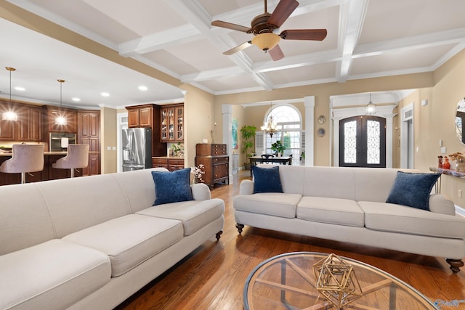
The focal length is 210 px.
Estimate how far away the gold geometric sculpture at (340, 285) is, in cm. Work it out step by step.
Edges: (321, 259), (351, 302)
Real span: about 27.6 cm
Apparent span = sqrt((351 - 321)^2 + (302 - 259)^2) = 52 px
Distance from the camera = focal length * real span / apparent span = 210 * 27.6 / 52 = 111.5 cm
